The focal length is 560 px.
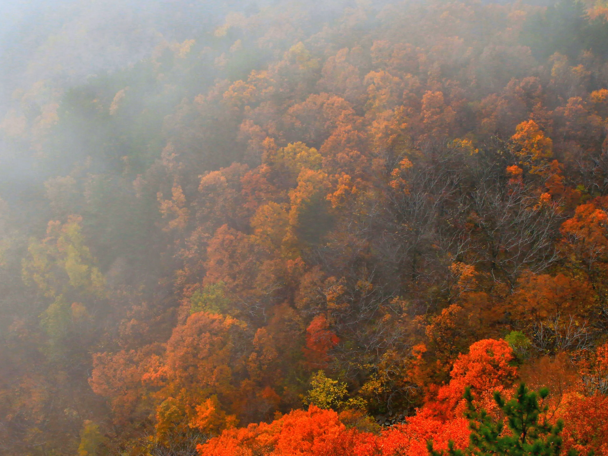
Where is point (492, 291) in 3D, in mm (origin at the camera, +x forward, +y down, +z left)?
(51123, 5493, -16396)

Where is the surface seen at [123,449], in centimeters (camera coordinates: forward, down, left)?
(5682, 2263, 1870)

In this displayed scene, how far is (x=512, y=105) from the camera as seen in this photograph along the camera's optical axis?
6978 cm

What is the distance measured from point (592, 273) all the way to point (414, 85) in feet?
113

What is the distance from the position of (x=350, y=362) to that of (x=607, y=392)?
2358 cm

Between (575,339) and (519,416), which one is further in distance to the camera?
(575,339)

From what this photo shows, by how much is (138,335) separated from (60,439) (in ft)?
47.7

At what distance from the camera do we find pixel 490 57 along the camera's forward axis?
3009 inches

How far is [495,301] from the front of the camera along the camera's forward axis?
49.6m

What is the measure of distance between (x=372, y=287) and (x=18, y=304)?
51734 millimetres

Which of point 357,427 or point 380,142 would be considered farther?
point 380,142

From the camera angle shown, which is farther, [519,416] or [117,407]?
[117,407]

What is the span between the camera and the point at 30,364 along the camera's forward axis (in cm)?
7257

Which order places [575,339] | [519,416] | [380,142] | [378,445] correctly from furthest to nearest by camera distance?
[380,142]
[575,339]
[378,445]
[519,416]

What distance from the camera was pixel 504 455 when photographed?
1479cm

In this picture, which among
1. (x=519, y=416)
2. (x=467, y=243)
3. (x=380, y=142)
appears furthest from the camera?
(x=380, y=142)

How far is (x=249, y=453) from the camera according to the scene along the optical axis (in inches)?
1177

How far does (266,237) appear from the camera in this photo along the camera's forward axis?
6467cm

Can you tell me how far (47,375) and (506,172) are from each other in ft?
200

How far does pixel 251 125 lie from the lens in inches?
3070

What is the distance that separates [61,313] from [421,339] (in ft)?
160

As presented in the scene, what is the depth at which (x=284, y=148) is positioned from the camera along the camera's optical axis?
71214 millimetres

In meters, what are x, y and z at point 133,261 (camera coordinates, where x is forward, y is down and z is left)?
(74.36, 4.45, 23.35)
